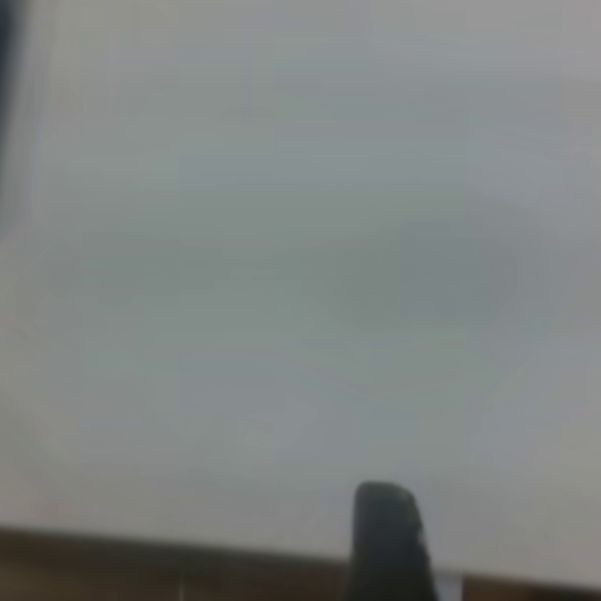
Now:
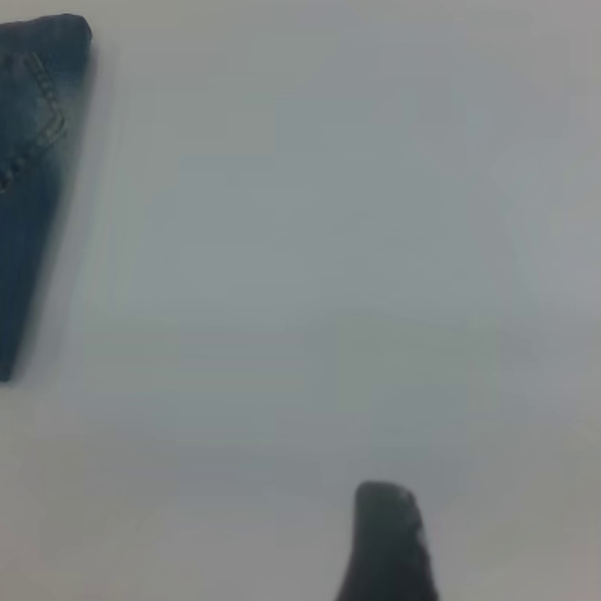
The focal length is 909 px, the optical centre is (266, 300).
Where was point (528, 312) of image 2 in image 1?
[515, 148]
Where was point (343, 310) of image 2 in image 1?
[322, 149]
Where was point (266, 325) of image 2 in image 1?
[241, 167]
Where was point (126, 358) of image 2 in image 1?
[96, 204]
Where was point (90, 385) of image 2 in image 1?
[60, 233]
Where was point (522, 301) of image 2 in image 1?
[509, 137]
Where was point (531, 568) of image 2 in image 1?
[506, 411]
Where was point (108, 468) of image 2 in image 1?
[85, 319]
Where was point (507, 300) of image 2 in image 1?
[494, 135]
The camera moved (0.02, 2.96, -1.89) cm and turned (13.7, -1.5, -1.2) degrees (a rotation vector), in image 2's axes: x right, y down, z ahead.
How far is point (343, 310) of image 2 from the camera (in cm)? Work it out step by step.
In image 1: (322, 149)
Lens distortion: small
With the camera's turn undone = (322, 149) rotated by (-13.7, 1.5, 1.2) degrees = (346, 369)
Shift in y = 369 - 310 = 59 px
Pixels from centre = 369 - 300 = 69 px
Depth = (focal length * move down - pixels from centre * move ahead) / shift = (909 * 2.96 - 69 * (-1.89)) / 59 = (2690.64 - (-130.41)) / 59 = 2821.05 / 59 = 47.8 cm
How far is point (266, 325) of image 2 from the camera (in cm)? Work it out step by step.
In image 1: (241, 167)
Lens distortion: small
With the camera's turn undone = (241, 167) rotated by (-13.7, 1.5, 1.2) degrees = (265, 385)
Shift in y = 385 - 325 = 60 px
Pixels from centre = 385 - 300 = 85 px
Depth = (focal length * move down - pixels from centre * move ahead) / shift = (909 * 2.96 - 85 * (-1.89)) / 60 = (2690.64 - (-160.65)) / 60 = 2851.29 / 60 = 47.5 cm
